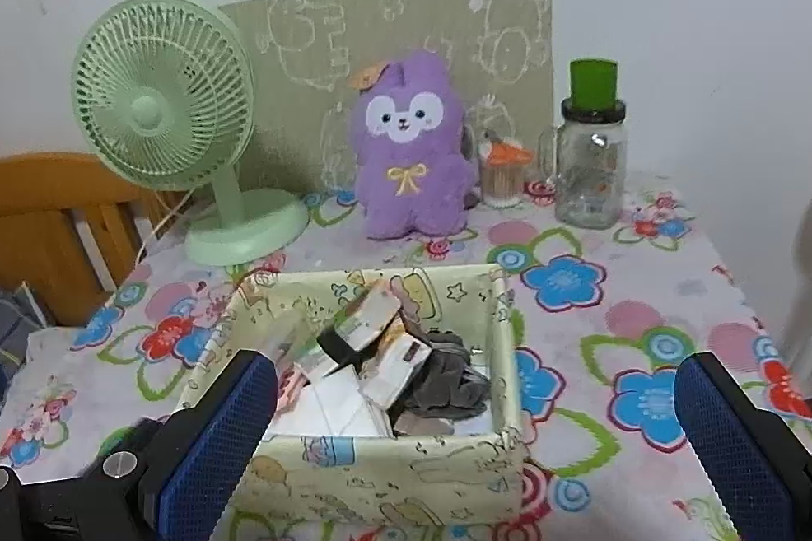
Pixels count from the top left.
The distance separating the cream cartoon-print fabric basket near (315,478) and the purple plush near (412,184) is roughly 365 millimeters.
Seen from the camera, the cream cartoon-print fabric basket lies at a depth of 236 millimeters.
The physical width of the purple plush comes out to 123 millimeters.
